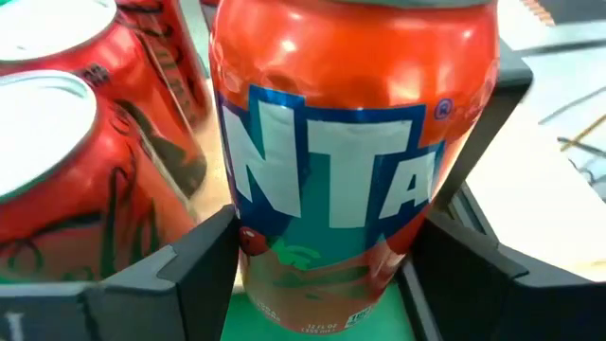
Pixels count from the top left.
| depth at the orange Fanta can at <350, 152> (centimetres) | 5.7 |
| wrist frame vert delta from the gripper's centerline to the orange Fanta can at <350, 152> (centimetres) | up by 3.8 |
